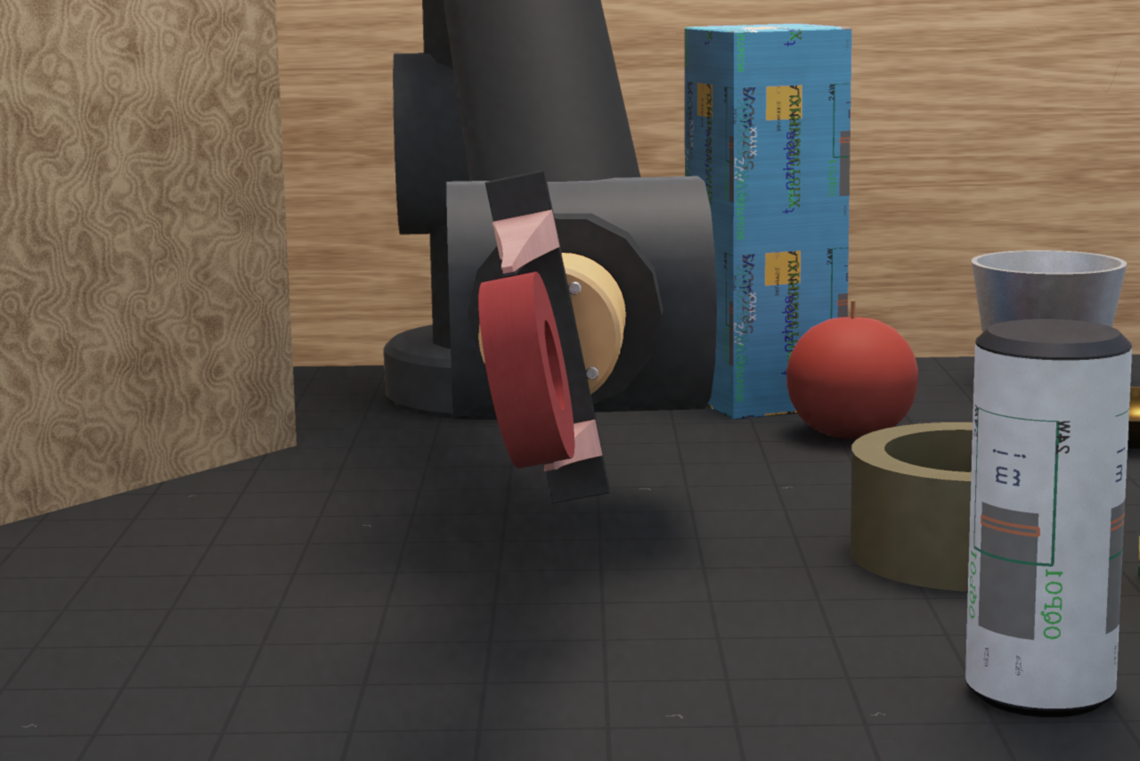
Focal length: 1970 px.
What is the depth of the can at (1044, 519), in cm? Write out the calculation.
Actual size ≈ 13.9 cm
Edge pixels: (1036, 715), (1054, 319)
Size in pixels = √((1054 − 1036)² + (715 − 319)²) = 396 px
Distance from the camera = focal length × actual size / size in pixels = 1970 × 13.9 / 396 = 69.1 cm
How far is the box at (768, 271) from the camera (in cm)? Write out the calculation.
Actual size ≈ 22.3 cm
Edge pixels: (768, 25), (768, 415)
Size in pixels = 415 − 25 = 390 px
Distance from the camera = focal length × actual size / size in pixels = 1970 × 22.3 / 390 = 112.6 cm
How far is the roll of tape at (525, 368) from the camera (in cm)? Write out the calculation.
Actual size ≈ 6.4 cm
Edge pixels: (507, 278), (544, 462)
Size in pixels = √((544 − 507)² + (462 − 278)²) = 188 px
Distance from the camera = focal length × actual size / size in pixels = 1970 × 6.4 / 188 = 67.1 cm
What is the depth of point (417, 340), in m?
1.199
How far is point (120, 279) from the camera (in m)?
0.984
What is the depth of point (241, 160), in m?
1.036
